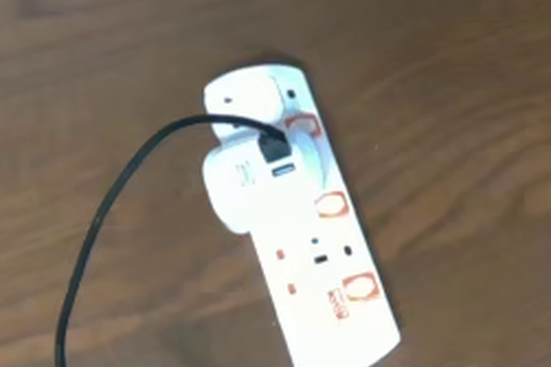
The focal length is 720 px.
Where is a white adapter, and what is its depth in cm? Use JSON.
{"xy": [279, 198], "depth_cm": 41.1}
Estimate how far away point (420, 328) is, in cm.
44.2
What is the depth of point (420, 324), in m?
0.443
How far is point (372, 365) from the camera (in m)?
0.441
